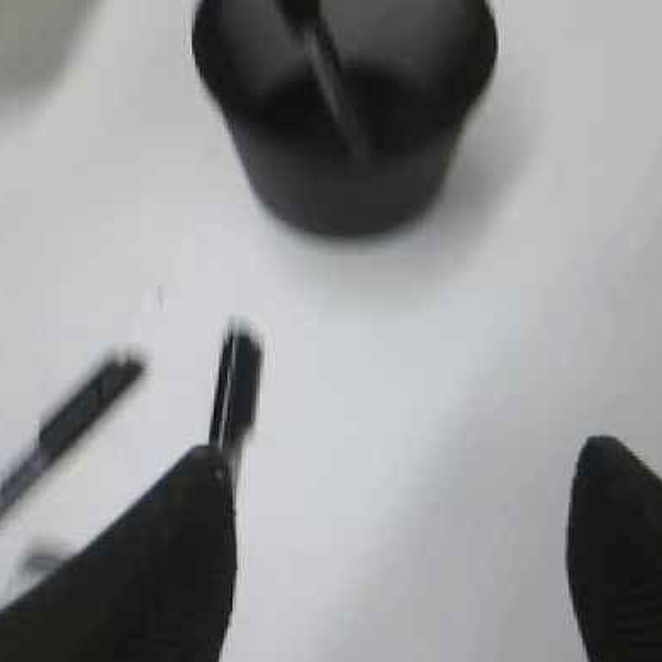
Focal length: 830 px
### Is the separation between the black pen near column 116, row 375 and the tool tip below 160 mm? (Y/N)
N.

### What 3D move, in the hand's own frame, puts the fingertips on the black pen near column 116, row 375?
Move 0.101 m left, 0.063 m down and 0.168 m forward.

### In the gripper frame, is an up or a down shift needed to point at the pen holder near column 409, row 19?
Shift up.

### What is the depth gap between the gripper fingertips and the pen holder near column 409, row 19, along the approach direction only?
About 0.223 m, forward only.

